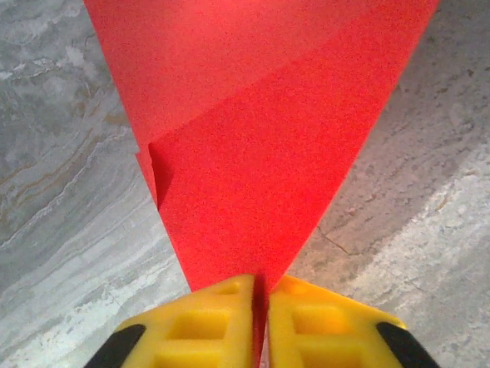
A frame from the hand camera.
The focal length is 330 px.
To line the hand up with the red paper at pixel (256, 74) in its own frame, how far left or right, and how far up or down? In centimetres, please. To line the gripper up with the red paper at pixel (256, 74) in its own frame, it should move 0.1 centimetres left and 5.4 centimetres up.
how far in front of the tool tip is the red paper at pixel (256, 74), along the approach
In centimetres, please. The red paper at pixel (256, 74) is 3.9 centimetres ahead.
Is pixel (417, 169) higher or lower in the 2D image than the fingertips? In the 2D image, pixel (417, 169) appears higher than the fingertips.
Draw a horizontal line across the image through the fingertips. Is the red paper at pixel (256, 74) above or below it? The red paper at pixel (256, 74) appears above the fingertips in the image.
